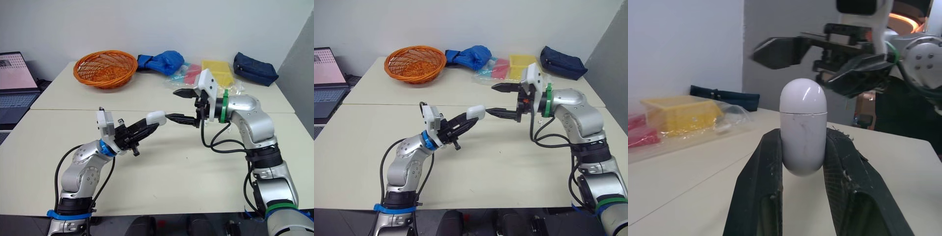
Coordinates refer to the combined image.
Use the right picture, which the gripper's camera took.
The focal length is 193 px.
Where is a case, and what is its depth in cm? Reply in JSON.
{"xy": [803, 126], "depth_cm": 8.0}
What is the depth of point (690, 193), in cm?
29.0
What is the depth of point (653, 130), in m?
0.44
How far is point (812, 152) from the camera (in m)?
0.08
